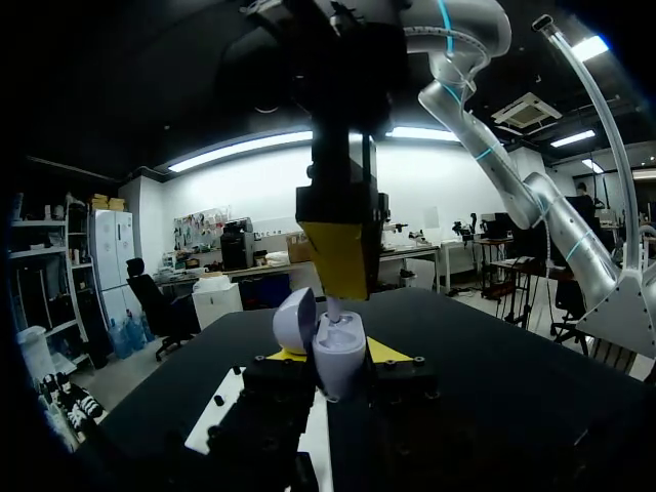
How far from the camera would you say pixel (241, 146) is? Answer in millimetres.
2496 millimetres
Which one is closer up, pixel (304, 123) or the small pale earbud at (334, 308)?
The small pale earbud at (334, 308)
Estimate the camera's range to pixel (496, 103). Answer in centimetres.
218 centimetres
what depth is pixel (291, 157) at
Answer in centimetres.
302 centimetres
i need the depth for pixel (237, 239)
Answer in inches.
97 inches
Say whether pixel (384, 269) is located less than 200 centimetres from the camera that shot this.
No
